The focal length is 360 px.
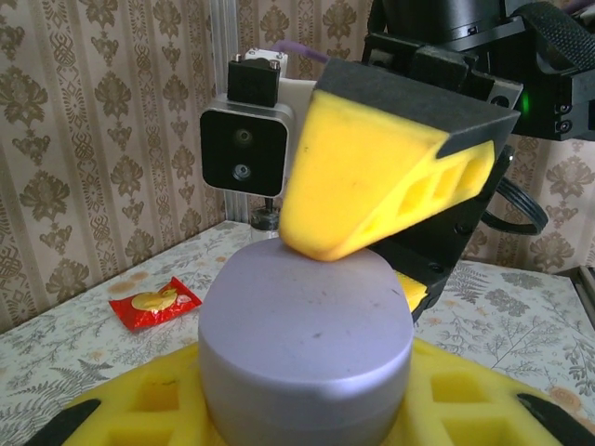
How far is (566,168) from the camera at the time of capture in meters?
0.604

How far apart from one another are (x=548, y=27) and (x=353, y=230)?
18.2 cm

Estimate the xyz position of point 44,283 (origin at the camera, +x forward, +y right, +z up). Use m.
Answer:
(0.527, -0.378, -0.089)

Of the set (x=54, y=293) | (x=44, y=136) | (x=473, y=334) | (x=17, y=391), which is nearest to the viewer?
(x=17, y=391)

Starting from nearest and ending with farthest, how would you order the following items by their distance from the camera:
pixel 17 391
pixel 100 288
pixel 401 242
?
pixel 401 242, pixel 17 391, pixel 100 288

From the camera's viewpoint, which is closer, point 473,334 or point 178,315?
point 473,334

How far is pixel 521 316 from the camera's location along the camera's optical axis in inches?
19.69

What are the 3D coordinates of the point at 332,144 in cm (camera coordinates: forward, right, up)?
(8.0, 0.7, 1.7)

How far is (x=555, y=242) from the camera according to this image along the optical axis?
64.6cm

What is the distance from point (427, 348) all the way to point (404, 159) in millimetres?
40

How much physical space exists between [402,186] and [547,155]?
0.674m

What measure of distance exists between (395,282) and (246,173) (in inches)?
4.60

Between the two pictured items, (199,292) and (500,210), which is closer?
(199,292)

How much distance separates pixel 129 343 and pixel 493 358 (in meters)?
0.443

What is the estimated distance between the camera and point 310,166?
0.081 m

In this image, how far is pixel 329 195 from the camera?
0.079 metres

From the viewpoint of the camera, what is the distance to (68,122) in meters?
0.529

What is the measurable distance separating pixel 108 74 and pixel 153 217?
262mm

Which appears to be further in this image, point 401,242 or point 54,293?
point 54,293

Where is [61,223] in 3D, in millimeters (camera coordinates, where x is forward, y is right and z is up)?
(540, -360, 0)

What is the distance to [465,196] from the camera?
4.01 inches

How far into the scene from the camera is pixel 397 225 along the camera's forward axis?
8.6 centimetres

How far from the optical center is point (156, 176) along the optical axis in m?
0.694
